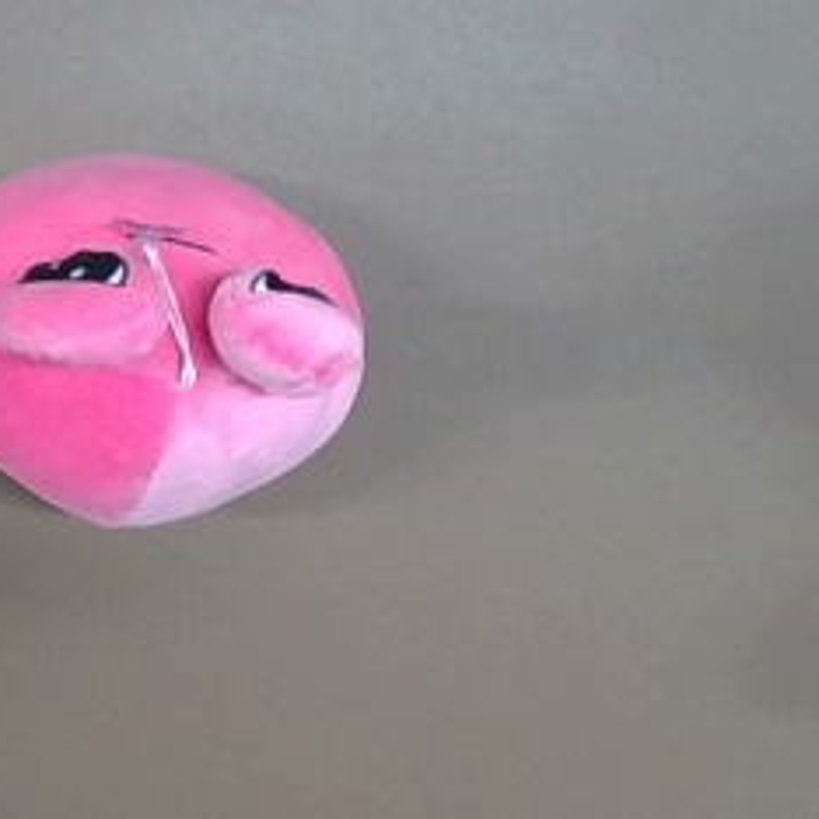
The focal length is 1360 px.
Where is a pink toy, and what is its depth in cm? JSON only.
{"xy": [145, 341], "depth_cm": 44.8}
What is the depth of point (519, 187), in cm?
63.6
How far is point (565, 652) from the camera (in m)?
0.678
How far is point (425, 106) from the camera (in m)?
0.627
